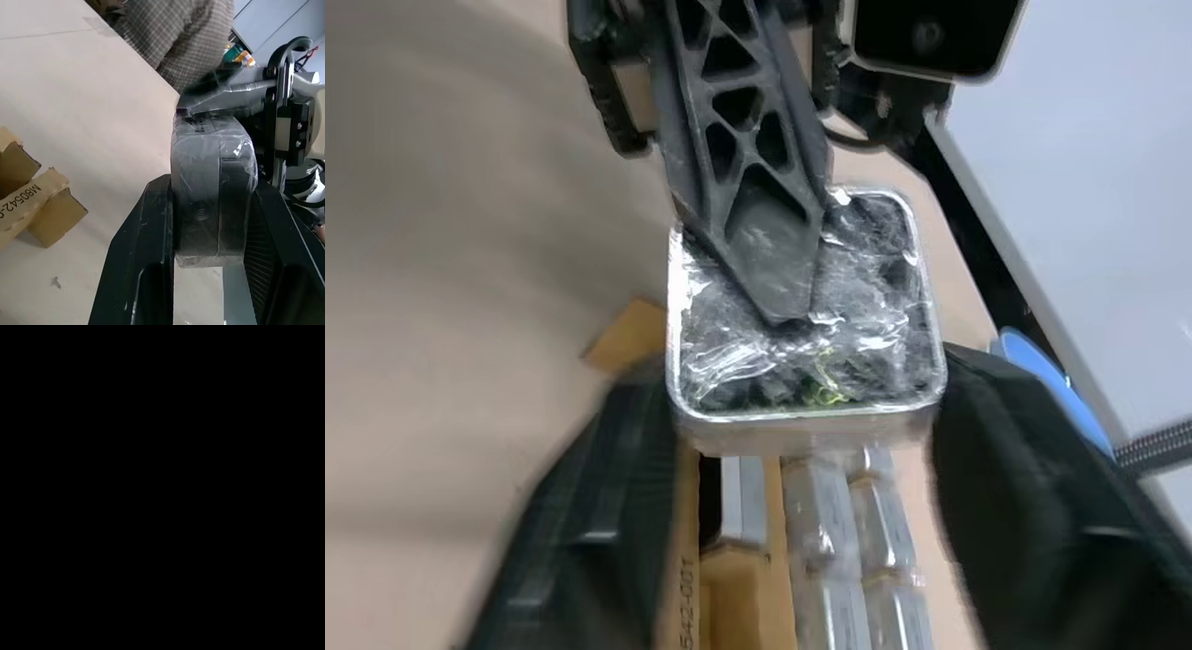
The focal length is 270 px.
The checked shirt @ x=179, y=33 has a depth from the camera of 83 centimeters.
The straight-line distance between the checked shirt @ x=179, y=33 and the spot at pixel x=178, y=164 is 86 centimeters.
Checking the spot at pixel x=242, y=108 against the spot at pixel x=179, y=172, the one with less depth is the spot at pixel x=179, y=172.
